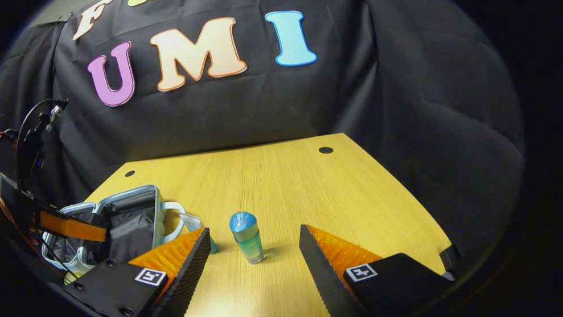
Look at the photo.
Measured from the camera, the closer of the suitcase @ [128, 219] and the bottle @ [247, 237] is the bottle.
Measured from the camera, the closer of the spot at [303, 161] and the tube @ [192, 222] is the tube @ [192, 222].
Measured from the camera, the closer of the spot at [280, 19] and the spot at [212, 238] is the spot at [212, 238].
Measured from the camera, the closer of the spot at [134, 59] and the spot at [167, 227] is the spot at [167, 227].
